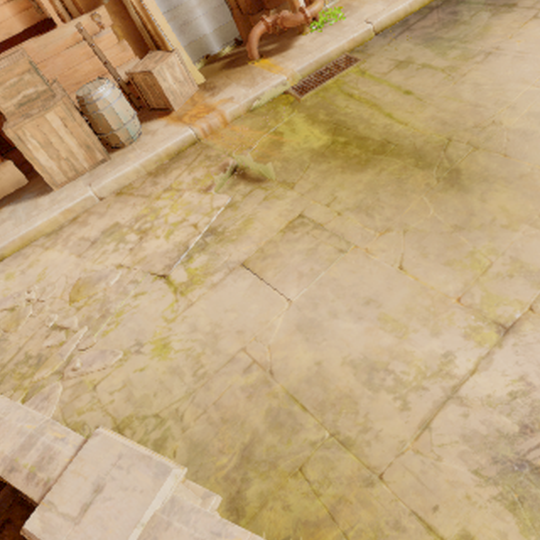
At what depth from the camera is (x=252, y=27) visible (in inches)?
337

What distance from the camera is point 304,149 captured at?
6.24 m

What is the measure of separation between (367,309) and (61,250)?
4.06m

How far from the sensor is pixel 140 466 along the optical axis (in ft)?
8.80

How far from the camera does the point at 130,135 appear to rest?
7553mm

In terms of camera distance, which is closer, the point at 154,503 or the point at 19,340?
the point at 154,503

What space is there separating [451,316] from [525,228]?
1033mm

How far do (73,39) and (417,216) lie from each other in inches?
218

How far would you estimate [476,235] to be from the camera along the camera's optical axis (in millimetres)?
4354

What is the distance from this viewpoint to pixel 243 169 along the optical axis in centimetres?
644

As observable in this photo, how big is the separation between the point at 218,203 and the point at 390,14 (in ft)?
13.1

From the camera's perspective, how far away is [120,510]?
2.57m

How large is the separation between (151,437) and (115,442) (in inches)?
61.1

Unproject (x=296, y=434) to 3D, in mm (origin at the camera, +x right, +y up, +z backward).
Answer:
(207, -1134, -3835)

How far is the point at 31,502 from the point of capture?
15.8 feet

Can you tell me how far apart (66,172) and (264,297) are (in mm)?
3992

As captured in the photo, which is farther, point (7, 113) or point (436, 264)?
point (7, 113)

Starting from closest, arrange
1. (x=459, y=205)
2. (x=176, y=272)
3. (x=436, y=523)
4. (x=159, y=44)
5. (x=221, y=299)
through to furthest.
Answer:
(x=436, y=523) < (x=459, y=205) < (x=221, y=299) < (x=176, y=272) < (x=159, y=44)

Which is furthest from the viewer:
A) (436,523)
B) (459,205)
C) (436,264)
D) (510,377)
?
(459,205)

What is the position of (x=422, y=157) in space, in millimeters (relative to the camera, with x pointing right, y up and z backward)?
(1576, 1153, -5305)

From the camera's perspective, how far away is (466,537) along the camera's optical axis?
9.76 ft

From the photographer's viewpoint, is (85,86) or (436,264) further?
(85,86)

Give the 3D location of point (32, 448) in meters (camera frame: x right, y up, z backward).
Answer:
(-1.22, -0.93, -3.08)
